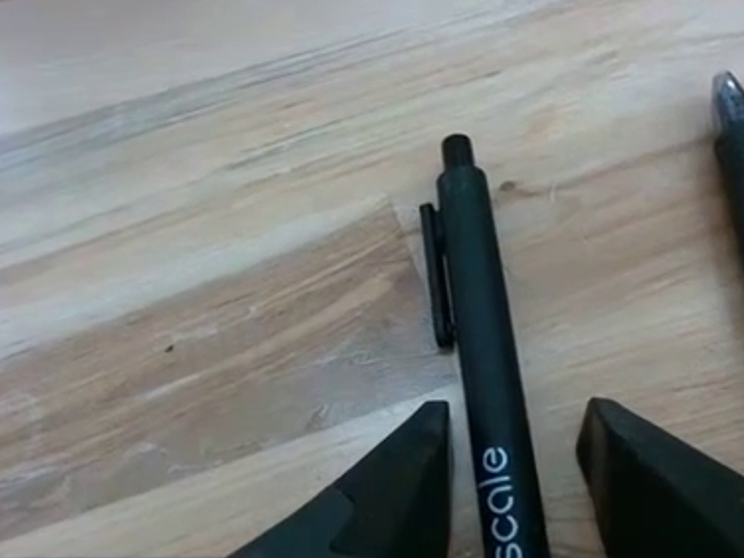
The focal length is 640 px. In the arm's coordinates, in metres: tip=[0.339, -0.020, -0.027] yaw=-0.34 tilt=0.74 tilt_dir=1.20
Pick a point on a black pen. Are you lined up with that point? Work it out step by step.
Black pen: pixel (489, 394)
Spot straight below the gripper: (519, 432)
Error right in the picture: about -0.006 m
Error up in the picture: about 0.004 m
Picture right, in the arm's axes = (cos(yaw), sin(yaw)) = (cos(-0.34), sin(-0.34)) = (0.943, -0.333)
Picture up, in the arm's axes = (-sin(yaw), cos(yaw)) = (0.333, 0.943)
Move = error right * picture right + error up * picture up = -0.006 * (0.943, -0.333) + 0.004 * (0.333, 0.943) = (-0.004, 0.006) m
Goal = tip + move = (0.339, -0.020) + (-0.004, 0.006) = (0.335, -0.014) m
Distance to move = sqrt((-0.004)^2 + 0.006^2) = 0.007 m
Lined up (within 0.02 m)? 0.007 < 0.02, so yes
